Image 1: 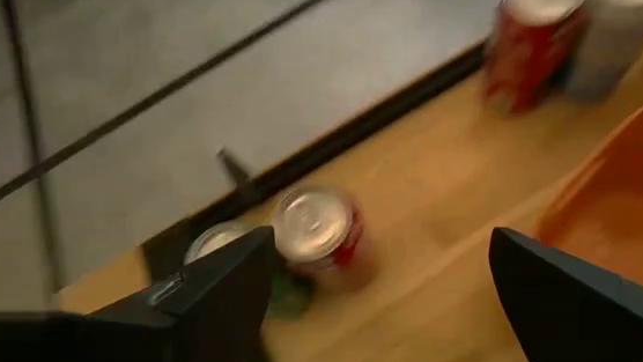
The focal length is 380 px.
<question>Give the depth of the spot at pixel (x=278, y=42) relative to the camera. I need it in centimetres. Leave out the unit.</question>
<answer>168.1</answer>
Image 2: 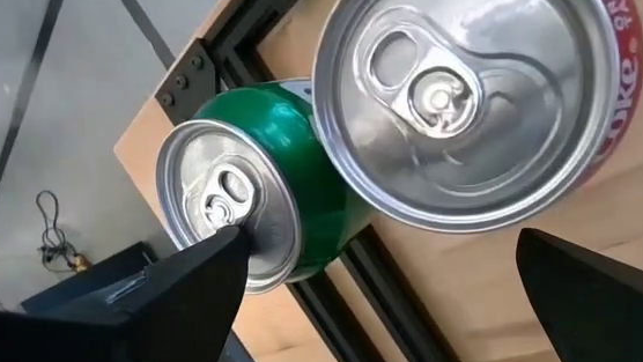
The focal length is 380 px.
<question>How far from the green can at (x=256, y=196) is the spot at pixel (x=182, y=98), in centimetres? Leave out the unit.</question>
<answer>17.8</answer>
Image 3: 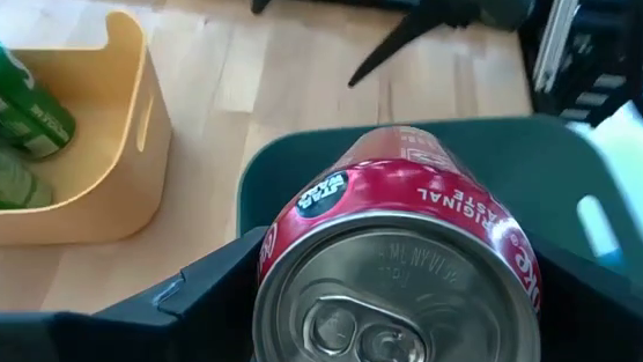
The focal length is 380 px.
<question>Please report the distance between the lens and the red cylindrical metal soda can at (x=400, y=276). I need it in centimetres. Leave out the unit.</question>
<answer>7.0</answer>
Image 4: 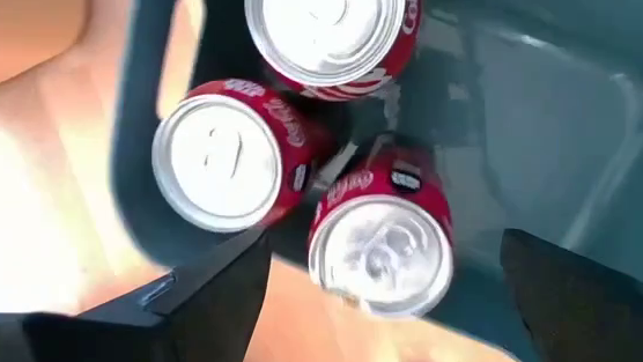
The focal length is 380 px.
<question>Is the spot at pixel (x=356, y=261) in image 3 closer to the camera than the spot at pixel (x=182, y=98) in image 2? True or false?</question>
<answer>true</answer>
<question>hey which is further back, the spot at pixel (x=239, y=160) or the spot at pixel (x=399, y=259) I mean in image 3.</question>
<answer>spot at pixel (x=239, y=160)</answer>
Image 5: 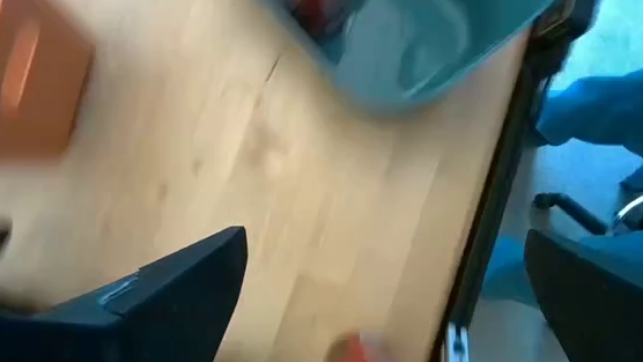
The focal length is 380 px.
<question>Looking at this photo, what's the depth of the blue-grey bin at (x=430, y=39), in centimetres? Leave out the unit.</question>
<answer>37.0</answer>
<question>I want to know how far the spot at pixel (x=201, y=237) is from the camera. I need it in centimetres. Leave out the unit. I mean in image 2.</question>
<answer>12.2</answer>
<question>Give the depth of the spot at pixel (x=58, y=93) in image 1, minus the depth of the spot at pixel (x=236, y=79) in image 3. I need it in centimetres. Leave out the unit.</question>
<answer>155.5</answer>
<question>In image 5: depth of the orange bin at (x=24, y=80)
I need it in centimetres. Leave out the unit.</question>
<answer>29.1</answer>
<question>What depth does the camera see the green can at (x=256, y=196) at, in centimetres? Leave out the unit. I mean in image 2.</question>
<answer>10.6</answer>
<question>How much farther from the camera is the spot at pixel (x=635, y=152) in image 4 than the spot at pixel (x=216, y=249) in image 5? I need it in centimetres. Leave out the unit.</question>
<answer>12.8</answer>
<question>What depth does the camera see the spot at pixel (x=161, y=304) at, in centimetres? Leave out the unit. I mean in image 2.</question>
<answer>6.7</answer>
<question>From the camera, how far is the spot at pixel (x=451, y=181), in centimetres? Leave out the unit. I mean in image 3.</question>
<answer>7.6</answer>
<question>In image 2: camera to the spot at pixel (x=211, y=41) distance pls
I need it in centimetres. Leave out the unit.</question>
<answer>23.3</answer>
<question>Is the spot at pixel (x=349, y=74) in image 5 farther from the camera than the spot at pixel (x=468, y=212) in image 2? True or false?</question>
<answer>true</answer>
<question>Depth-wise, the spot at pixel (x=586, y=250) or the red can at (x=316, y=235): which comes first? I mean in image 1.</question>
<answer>red can at (x=316, y=235)</answer>
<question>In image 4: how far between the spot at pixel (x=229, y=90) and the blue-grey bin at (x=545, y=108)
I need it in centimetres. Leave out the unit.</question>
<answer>19.3</answer>
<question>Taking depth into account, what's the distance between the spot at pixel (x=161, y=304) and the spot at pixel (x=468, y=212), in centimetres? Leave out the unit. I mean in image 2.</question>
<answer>6.4</answer>
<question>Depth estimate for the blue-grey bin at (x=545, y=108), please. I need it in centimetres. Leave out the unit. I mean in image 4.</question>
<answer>22.5</answer>
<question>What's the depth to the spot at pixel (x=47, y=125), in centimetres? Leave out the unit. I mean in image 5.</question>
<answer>33.3</answer>
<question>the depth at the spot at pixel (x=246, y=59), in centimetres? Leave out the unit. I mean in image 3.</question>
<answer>45.5</answer>
